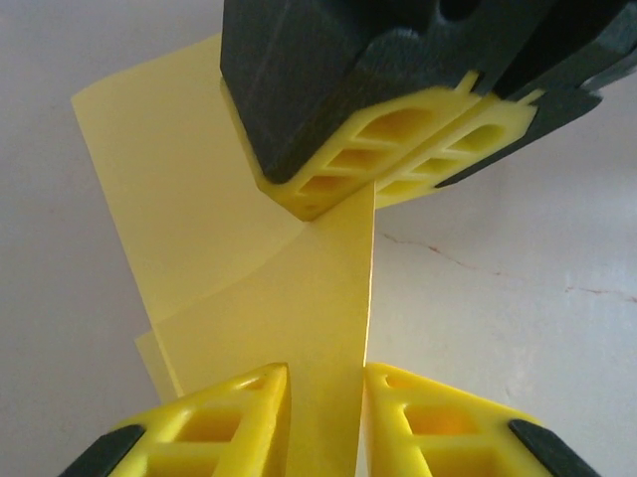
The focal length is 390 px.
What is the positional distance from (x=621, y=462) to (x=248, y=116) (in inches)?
5.49

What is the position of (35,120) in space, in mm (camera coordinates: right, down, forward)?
(-111, -46, 151)

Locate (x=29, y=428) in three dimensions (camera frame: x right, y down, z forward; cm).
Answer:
(-7.9, 5.2, 10.6)

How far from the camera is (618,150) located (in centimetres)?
16.6

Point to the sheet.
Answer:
(269, 288)

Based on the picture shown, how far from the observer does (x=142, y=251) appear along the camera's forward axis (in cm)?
13.1

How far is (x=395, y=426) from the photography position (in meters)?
0.062

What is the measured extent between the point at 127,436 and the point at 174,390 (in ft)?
0.183

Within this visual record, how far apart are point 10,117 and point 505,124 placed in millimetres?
176

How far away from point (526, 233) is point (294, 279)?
8.8cm

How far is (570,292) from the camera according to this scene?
136mm

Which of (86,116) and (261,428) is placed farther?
(86,116)

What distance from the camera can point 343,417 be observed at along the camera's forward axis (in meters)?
0.103

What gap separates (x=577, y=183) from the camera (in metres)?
0.157

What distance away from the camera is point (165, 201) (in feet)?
0.459

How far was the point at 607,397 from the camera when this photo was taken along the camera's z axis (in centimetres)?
12.1

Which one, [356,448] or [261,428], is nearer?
[261,428]

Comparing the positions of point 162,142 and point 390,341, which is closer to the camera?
point 390,341
